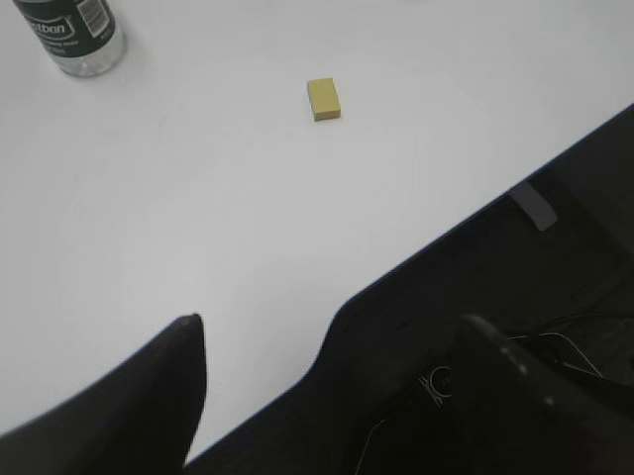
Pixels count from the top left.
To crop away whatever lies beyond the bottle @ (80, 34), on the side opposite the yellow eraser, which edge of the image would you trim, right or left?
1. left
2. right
1.
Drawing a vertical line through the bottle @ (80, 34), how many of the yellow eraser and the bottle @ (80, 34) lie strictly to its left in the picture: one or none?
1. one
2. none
2.
